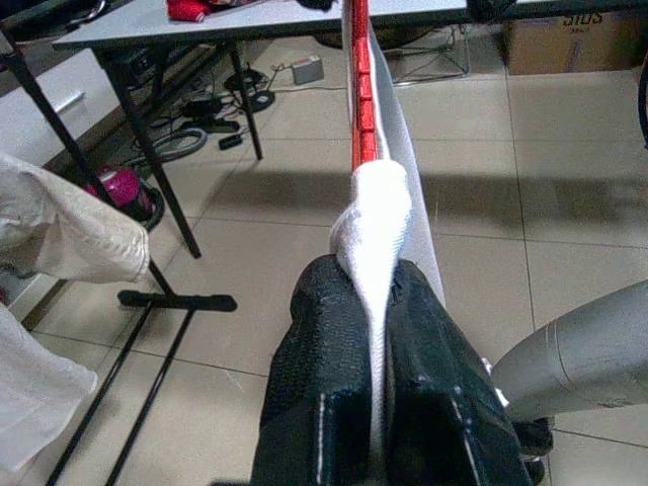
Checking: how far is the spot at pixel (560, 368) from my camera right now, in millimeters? 428mm from the camera.
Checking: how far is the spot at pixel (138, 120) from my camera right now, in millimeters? 997mm from the camera.
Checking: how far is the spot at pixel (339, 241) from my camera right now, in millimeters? 79mm from the camera.
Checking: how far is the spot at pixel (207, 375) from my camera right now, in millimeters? 1001mm from the camera.
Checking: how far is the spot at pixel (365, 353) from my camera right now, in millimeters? 63mm from the camera.
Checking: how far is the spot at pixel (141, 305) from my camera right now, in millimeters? 1161mm from the camera.
